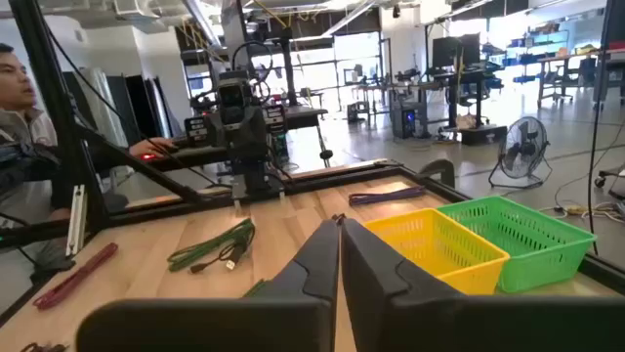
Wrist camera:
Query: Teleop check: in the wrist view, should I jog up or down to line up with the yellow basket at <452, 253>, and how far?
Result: 183 millimeters down.
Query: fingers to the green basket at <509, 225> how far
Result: 445 millimeters.
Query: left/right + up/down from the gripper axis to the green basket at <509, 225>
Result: 277 millimeters right, 168 millimeters down.
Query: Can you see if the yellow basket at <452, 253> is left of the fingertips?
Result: Nope.
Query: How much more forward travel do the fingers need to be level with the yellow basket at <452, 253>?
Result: 257 millimeters.
